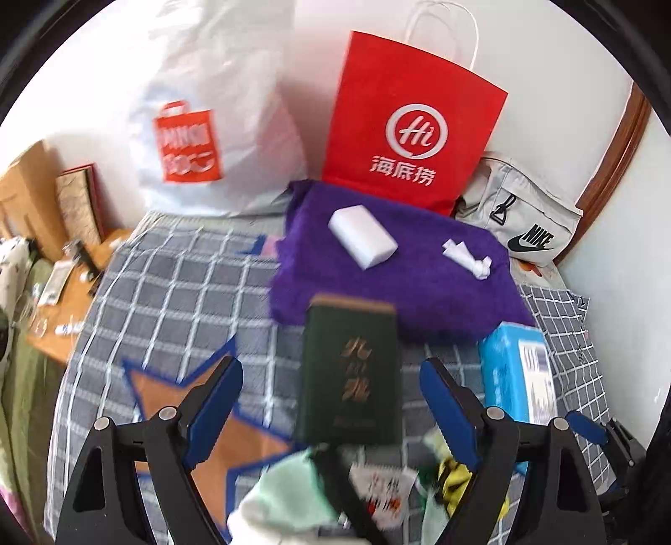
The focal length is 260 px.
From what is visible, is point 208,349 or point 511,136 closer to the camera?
point 208,349

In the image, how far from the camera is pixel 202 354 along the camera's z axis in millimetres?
224

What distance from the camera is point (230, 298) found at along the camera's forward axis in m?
0.265

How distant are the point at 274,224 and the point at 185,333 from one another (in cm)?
18.8

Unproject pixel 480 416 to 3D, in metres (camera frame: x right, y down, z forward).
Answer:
(0.049, 0.041, 0.067)

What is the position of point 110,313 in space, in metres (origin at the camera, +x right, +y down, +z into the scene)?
(-0.252, 0.025, 0.213)

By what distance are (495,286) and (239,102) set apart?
425 mm

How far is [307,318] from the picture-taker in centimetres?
21.0

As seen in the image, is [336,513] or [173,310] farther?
[173,310]

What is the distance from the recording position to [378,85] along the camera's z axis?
9.30 inches

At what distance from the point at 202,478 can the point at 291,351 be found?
151 mm

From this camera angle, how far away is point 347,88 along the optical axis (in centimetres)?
24.4

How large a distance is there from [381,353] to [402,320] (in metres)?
0.064

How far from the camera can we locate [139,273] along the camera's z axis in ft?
0.822

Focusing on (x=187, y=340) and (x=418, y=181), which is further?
(x=418, y=181)

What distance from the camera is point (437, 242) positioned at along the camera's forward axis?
0.385 m

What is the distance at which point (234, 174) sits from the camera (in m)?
0.256
